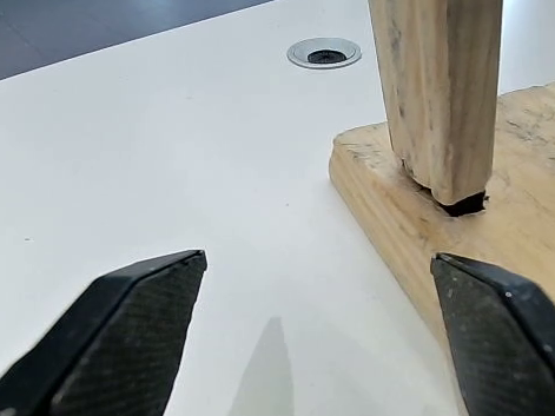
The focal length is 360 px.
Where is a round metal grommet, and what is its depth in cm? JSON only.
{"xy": [317, 52], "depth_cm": 28.5}
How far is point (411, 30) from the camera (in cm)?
10.0
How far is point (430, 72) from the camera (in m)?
0.10
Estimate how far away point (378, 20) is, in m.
0.12
